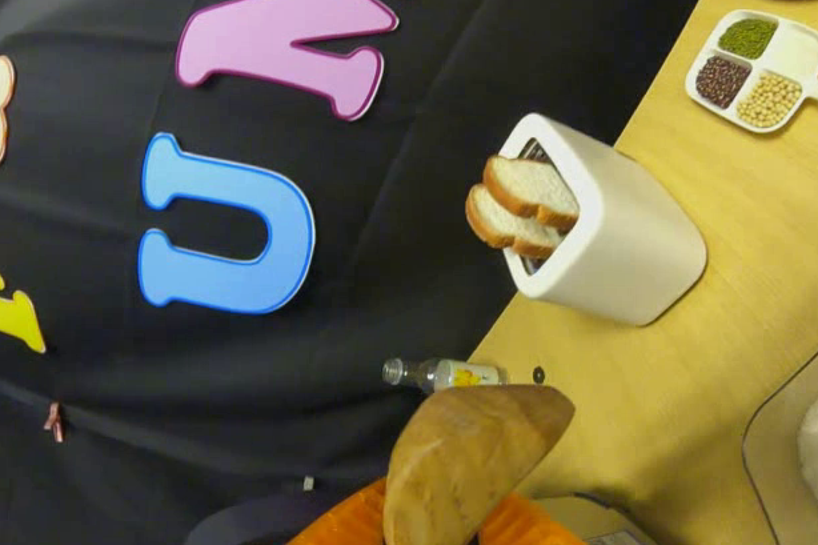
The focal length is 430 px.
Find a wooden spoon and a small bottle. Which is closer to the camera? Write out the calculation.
Wooden spoon: pixel (454, 453), depth ≈ 8.7 cm
Small bottle: pixel (437, 373), depth ≈ 58.5 cm
Depths: 8.7 < 58.5
Closer to the camera: wooden spoon
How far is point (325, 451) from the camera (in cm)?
91.8
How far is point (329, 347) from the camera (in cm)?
73.5
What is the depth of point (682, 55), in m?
0.397
